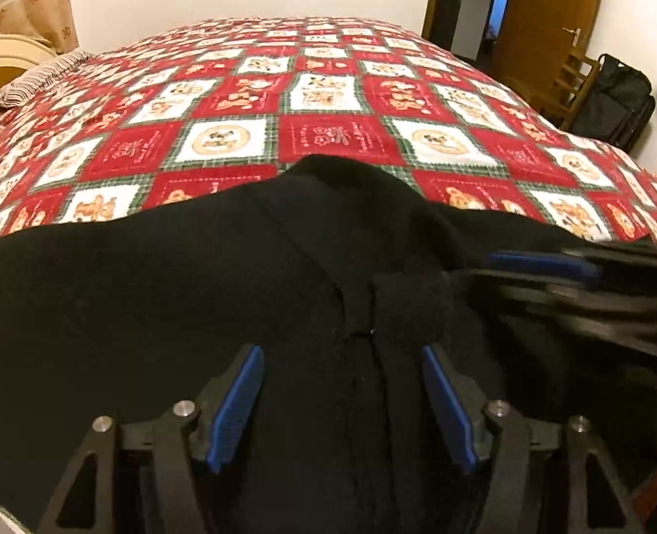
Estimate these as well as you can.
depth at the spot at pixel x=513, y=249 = 0.151 meters
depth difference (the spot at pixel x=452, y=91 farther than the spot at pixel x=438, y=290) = 0.234 meters
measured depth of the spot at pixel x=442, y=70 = 0.437 meters
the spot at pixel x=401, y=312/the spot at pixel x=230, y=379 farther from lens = The spot at pixel x=401, y=312
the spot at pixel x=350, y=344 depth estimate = 0.117 meters
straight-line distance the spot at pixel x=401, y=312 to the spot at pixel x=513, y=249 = 0.088 meters
